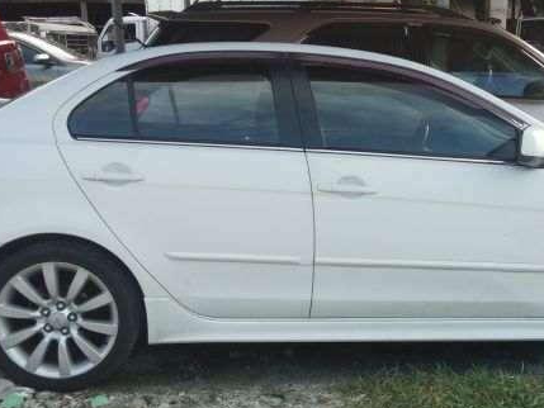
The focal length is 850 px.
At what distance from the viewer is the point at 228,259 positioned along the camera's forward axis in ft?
12.9

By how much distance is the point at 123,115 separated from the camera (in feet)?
13.2

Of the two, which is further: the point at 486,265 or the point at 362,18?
the point at 362,18

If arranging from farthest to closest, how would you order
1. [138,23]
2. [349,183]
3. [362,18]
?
[138,23] > [362,18] > [349,183]

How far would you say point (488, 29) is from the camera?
6780 millimetres

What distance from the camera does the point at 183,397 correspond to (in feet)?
13.1

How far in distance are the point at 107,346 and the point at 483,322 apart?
178 centimetres

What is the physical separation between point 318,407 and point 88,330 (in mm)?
1119

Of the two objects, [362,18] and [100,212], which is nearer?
[100,212]

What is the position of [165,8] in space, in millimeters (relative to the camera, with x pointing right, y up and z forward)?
(-2784, 5148, 23008)

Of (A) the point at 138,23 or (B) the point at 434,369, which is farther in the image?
(A) the point at 138,23

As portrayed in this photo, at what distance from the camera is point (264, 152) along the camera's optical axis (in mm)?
3951

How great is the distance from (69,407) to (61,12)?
101 ft

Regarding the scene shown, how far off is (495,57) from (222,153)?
3.65m

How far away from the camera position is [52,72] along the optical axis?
13.0 metres

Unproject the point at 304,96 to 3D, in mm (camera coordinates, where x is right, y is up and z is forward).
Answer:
(159, 508, 4085)

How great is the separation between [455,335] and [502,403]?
0.42 meters

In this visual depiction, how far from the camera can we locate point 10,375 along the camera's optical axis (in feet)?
13.2

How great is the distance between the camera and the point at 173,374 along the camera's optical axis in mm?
4276

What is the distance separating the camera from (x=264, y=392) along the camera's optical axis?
404cm

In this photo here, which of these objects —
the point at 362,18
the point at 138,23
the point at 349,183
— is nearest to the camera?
the point at 349,183

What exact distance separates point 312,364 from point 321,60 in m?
1.54

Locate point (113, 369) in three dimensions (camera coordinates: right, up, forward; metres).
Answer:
(-0.74, -0.77, 3.99)
